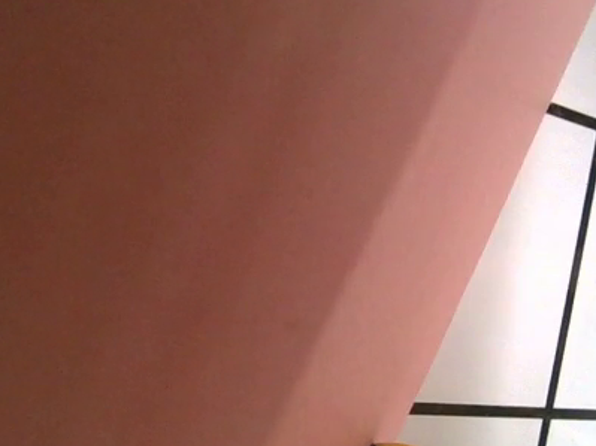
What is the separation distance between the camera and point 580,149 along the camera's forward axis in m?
0.20

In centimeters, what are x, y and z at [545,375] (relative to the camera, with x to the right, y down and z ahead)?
(8.4, 5.2, 20.1)

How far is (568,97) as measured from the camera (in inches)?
7.79

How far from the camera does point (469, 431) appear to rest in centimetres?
18.7

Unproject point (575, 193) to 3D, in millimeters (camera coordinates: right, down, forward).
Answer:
(93, -10, 202)

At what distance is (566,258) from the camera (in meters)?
0.20

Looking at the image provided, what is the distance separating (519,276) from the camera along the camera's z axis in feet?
0.63

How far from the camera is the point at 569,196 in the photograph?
0.20 m

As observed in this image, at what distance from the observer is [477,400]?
0.19 meters

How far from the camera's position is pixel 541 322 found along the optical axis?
199mm

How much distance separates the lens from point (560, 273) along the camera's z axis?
0.660ft
